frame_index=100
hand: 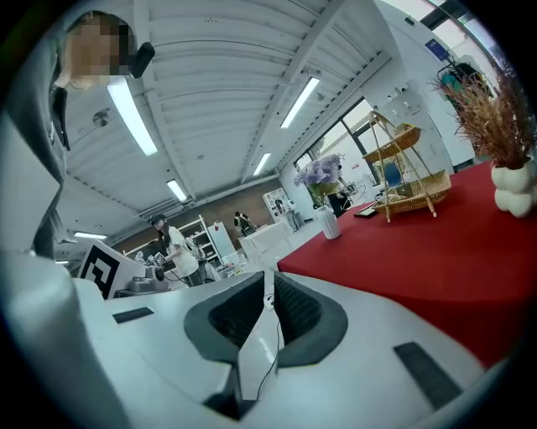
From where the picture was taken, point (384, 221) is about 0.32 m away.
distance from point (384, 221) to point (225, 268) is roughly 3.18 m
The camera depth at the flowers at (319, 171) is 0.37 m.
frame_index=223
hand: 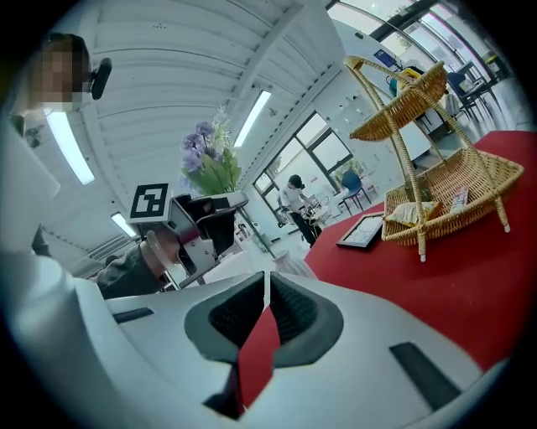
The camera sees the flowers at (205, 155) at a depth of 0.19 m.
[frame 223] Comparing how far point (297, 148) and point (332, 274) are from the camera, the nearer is point (332, 274).
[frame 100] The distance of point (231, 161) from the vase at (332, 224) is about 3.60 m.
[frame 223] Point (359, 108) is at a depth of 1.65 m.
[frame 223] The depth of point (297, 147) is 3.42 m.
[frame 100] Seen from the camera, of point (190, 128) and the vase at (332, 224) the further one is point (190, 128).
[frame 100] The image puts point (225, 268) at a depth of 2.84 m.
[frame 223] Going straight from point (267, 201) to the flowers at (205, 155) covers 4.66 m.
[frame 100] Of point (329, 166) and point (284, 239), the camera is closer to point (329, 166).
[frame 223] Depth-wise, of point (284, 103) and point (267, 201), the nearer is point (284, 103).
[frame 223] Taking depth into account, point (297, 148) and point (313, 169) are 0.79 m apart.
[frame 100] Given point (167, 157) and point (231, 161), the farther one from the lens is point (231, 161).
